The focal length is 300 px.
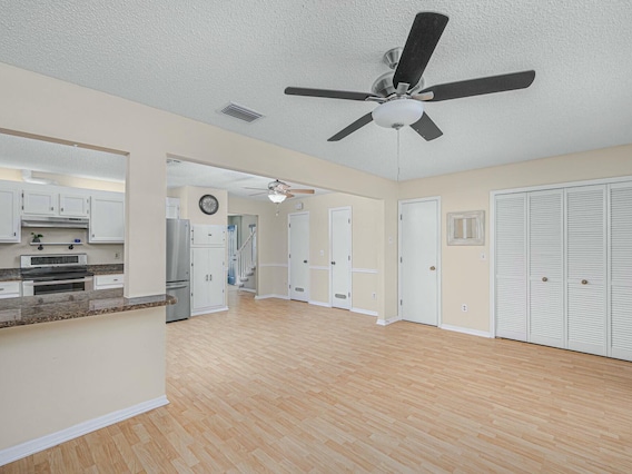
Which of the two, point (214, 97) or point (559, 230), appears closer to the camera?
point (214, 97)

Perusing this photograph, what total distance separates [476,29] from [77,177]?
20.2 feet

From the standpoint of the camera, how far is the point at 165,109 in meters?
2.59

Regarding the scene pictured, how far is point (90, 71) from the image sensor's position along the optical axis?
2.03m

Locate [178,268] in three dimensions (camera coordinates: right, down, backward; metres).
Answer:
(-2.49, 0.58, -5.50)

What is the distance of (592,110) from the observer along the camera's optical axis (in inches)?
101

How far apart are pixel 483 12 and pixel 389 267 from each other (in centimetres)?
424

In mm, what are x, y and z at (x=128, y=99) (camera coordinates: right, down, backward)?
(-1491, -1093, -2415)

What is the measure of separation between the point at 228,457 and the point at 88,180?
214 inches

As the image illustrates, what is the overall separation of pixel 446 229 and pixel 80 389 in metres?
4.85

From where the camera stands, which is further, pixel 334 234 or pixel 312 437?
pixel 334 234

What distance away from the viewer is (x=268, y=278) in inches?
313

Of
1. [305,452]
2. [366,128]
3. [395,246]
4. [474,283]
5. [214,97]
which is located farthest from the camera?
[395,246]

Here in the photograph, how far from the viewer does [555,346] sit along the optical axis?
394 cm

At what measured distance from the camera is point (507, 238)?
432 cm

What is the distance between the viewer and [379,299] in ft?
17.3

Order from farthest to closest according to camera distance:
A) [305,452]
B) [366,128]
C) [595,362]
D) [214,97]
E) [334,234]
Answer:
[334,234] → [595,362] → [366,128] → [214,97] → [305,452]

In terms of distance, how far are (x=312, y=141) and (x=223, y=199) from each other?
11.9 feet

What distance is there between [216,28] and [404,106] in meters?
1.10

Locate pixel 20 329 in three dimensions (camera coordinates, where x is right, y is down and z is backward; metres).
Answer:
(-1.97, 0.62, -2.03)

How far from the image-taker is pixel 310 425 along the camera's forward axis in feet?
7.57

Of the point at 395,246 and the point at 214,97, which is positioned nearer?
the point at 214,97

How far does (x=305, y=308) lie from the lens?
656 cm
